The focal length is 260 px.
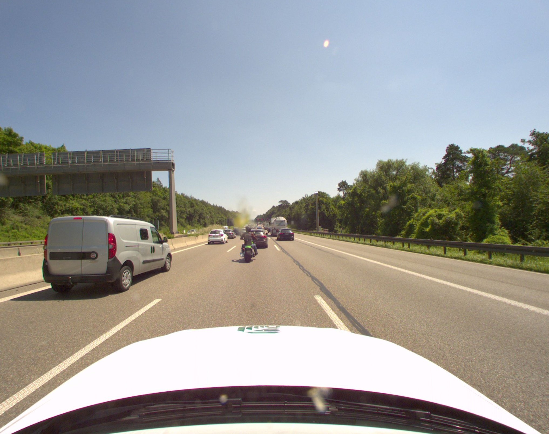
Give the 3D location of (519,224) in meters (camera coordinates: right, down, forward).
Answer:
(30.04, 1.01, 34.76)

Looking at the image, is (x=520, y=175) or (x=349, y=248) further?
(x=520, y=175)

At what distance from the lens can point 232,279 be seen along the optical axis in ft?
25.0

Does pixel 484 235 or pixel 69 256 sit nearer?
pixel 69 256

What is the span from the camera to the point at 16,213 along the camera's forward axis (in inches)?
1498

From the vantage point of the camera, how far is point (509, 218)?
35252mm

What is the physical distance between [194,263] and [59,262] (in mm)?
6326

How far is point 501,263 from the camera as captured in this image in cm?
1049

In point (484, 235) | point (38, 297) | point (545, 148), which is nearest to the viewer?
point (38, 297)

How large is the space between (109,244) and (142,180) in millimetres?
20625

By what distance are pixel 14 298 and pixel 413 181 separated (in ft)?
150

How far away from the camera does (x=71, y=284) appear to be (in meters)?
5.08

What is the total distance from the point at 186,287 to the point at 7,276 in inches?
191

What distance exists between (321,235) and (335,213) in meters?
39.1

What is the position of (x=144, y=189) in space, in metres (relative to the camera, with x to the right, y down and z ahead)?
(-12.32, -2.55, 23.83)

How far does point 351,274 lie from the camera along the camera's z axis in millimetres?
8527

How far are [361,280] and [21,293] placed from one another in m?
8.85

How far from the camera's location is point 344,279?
7.61 m

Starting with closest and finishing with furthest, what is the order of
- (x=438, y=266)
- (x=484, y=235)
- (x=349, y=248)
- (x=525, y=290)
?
(x=525, y=290), (x=438, y=266), (x=349, y=248), (x=484, y=235)

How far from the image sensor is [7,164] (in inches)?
907

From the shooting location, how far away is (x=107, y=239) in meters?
5.60

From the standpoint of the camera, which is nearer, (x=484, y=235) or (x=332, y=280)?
(x=332, y=280)

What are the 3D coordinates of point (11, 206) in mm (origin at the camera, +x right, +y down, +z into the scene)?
(-41961, -1640, 38613)
